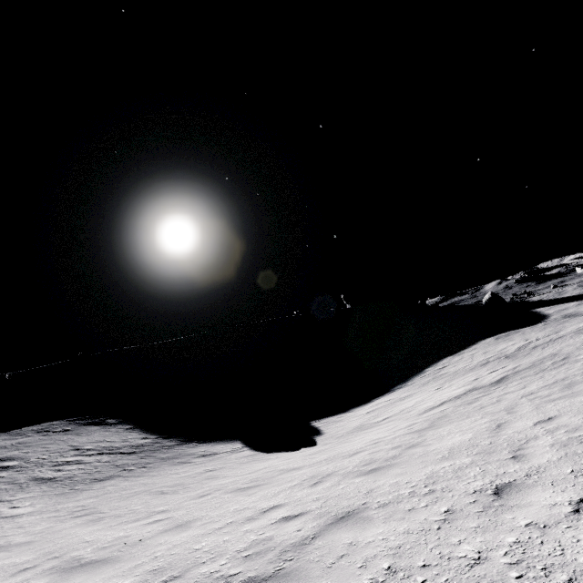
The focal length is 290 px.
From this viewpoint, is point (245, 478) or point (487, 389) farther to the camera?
point (487, 389)

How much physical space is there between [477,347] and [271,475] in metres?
29.5

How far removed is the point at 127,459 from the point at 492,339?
37016 millimetres

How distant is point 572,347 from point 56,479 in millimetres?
28174

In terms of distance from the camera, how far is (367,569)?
9.65ft

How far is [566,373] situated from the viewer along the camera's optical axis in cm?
1078

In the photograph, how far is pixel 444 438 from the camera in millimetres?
7480

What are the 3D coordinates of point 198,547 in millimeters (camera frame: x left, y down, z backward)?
(1531, 4191, -4781)

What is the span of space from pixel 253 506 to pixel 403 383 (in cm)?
2360

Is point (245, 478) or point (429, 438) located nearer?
point (429, 438)

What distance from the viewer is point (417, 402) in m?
17.5

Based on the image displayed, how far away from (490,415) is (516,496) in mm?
5881

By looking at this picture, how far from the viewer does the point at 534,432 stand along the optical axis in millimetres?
5863

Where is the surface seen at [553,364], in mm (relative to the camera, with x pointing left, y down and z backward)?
(-11911, 3335, -13258)

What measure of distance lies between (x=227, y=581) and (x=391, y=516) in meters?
2.20

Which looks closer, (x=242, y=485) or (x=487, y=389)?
(x=242, y=485)

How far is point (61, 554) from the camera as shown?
19.7 feet

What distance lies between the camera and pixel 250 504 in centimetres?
672

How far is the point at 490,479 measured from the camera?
4.32m

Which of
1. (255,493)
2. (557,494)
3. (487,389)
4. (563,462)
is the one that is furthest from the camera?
(487,389)

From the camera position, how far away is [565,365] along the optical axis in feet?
40.1

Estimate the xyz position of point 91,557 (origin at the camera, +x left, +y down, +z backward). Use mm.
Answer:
(3805, 5053, -5547)

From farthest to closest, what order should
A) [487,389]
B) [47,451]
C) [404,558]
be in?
[47,451], [487,389], [404,558]
